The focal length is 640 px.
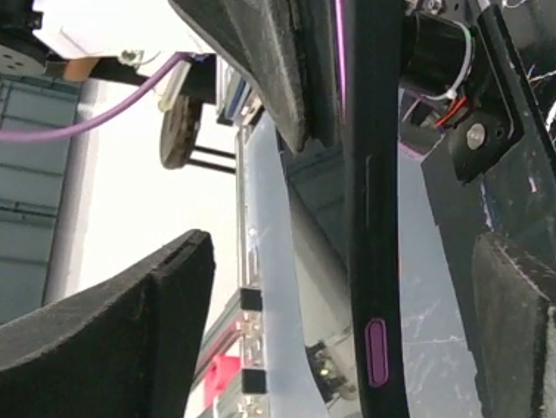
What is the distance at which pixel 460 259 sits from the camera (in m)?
0.465

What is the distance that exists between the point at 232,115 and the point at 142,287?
924mm

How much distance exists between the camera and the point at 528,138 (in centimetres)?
42.1

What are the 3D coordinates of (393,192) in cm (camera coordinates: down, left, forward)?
(-0.3, -2.4, 13.3)

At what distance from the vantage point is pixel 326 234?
15.4 cm

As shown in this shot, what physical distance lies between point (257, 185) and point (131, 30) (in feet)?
1.657

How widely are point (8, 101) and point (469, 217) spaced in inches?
94.99

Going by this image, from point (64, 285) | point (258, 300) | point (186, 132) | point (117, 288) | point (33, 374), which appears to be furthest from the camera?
point (64, 285)

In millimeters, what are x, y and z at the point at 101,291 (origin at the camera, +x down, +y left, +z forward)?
(13, 27, 105)

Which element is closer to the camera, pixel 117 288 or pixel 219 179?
pixel 117 288

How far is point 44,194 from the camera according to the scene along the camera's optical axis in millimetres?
2426

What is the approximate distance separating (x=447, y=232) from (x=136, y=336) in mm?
417

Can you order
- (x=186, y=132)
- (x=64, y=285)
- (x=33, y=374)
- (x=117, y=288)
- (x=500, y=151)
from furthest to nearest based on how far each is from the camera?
(x=64, y=285) → (x=186, y=132) → (x=500, y=151) → (x=117, y=288) → (x=33, y=374)

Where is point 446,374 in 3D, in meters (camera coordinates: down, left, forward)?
(0.120, -0.123, 0.461)

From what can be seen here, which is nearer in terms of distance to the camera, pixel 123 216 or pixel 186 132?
pixel 186 132

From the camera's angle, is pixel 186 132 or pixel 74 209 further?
pixel 74 209

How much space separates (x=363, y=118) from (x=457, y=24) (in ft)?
1.309

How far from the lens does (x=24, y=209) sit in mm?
2372

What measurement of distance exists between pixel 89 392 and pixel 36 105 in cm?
267.7

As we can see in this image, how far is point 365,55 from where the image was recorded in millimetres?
118

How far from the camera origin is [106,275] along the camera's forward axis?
2349 mm

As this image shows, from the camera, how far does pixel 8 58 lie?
47.9cm

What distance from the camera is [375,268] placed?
0.138m
